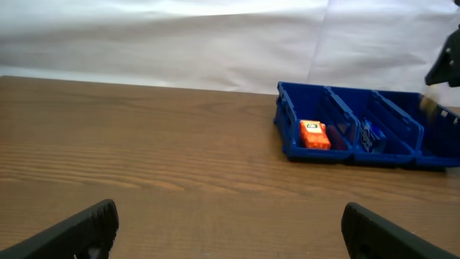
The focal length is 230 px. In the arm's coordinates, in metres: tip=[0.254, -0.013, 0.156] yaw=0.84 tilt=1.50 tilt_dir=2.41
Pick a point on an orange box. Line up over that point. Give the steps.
Orange box: at (312, 132)
Spot straight below the gripper: below the picture
Offset right in the picture ≈ 0.135 m
Offset up in the picture ≈ 0.269 m
Picture right, in the arm's axes = (cos(yaw), sin(yaw)) = (cos(0.84), sin(0.84)) = (0.667, 0.745)
Picture up, in the arm's axes = (-sin(yaw), cos(yaw)) = (-0.745, 0.667)
Move = offset right × picture right + offset up × picture up = 0.135 × (0.667, 0.745) + 0.269 × (-0.745, 0.667) = (-0.110, 0.280) m
New position = tip + move = (0.254, -0.013) + (-0.110, 0.280) = (0.144, 0.267) m
Length of the move = √((-0.110)² + 0.280²) = 0.301 m
Lined up to begin with (within 0.02 m)? 0.301 ≥ 0.02, so no
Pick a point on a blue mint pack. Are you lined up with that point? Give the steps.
Blue mint pack: at (372, 137)
Spot straight below the gripper: below the picture
Offset right in the picture ≈ 0.244 m
Offset up in the picture ≈ 0.283 m
Picture right, in the arm's axes = (cos(yaw), sin(yaw)) = (cos(0.84), sin(0.84)) = (0.667, 0.745)
Picture up, in the arm's axes = (-sin(yaw), cos(yaw)) = (-0.745, 0.667)
Move = offset right × picture right + offset up × picture up = 0.244 × (0.667, 0.745) + 0.283 × (-0.745, 0.667) = (-0.048, 0.371) m
New position = tip + move = (0.254, -0.013) + (-0.048, 0.371) = (0.206, 0.358) m
Length of the move = √((-0.048)² + 0.371²) = 0.374 m
Lined up (within 0.02 m)? 0.374 ≥ 0.02, so no
